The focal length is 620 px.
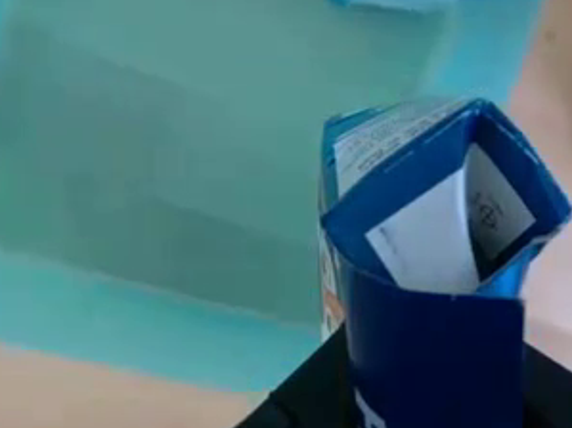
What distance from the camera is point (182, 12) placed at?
26.0 cm

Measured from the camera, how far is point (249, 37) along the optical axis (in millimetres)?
264

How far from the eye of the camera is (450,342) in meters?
0.067

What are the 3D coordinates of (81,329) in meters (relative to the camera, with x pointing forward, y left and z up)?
(0.278, 0.087, -0.050)

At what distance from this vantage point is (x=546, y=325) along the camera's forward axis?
299 millimetres

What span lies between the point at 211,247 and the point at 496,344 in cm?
21.8

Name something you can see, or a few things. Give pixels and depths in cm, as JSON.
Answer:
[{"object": "green tray", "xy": [102, 151], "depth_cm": 26.6}]

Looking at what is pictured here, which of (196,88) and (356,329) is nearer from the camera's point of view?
(356,329)

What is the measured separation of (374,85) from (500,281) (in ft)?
0.670

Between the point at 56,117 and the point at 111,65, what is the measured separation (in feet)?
0.099

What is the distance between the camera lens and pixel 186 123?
267mm

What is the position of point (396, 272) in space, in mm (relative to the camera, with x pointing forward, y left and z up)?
(79, -14, -8)

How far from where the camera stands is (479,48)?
273 mm

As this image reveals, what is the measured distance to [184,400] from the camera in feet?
0.943

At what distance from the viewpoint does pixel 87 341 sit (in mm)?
279

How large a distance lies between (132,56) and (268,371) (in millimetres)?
149

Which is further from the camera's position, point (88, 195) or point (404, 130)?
point (88, 195)

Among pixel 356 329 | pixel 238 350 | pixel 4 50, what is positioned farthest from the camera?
pixel 238 350
